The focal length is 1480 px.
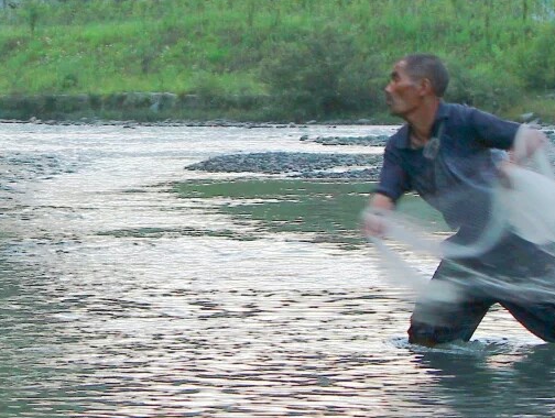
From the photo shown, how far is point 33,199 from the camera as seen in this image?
21.2 metres

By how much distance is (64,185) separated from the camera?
953 inches

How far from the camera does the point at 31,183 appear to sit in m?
24.4

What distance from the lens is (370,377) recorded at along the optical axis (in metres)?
8.16

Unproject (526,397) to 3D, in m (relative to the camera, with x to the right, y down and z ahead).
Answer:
(1.28, 0.97, 7.62)

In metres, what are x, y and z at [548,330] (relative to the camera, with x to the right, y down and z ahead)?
(1.62, 0.73, 8.82)

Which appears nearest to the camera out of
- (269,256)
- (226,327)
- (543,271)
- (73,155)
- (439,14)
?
(543,271)

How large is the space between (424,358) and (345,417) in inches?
62.7

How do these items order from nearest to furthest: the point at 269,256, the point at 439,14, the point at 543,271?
the point at 543,271 < the point at 269,256 < the point at 439,14

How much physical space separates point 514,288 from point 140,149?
28.2 m

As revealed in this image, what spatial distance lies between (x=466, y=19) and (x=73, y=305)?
49129 millimetres

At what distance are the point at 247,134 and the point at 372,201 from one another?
117 ft

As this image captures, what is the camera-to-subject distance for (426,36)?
191ft

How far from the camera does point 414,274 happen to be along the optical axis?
28.3 ft

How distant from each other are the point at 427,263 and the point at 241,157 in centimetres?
1690

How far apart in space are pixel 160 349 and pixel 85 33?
2285 inches

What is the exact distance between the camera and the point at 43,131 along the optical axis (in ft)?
150

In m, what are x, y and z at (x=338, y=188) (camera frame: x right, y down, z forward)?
(0.96, -0.32, 23.32)

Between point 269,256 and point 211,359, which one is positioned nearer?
point 211,359

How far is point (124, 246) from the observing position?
15.1m

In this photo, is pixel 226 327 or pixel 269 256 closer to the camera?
pixel 226 327

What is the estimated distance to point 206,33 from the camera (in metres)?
63.3

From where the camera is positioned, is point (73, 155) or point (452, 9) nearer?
point (73, 155)
